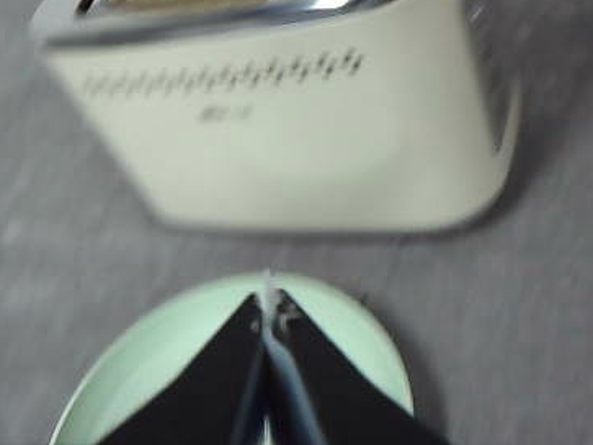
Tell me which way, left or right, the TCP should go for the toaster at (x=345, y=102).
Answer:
right
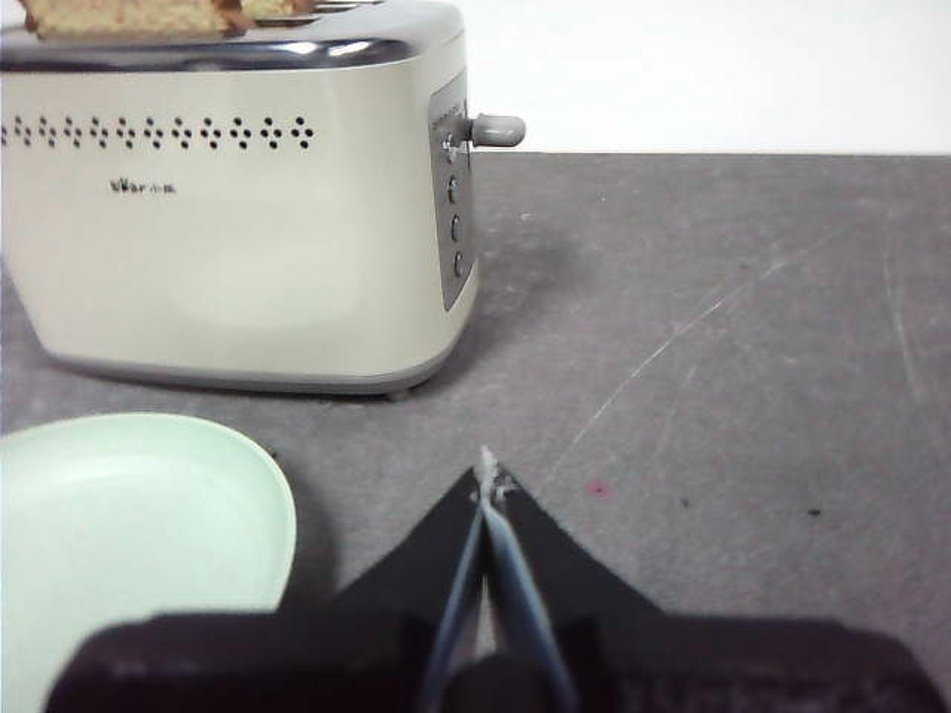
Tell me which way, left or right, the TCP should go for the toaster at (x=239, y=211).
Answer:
left
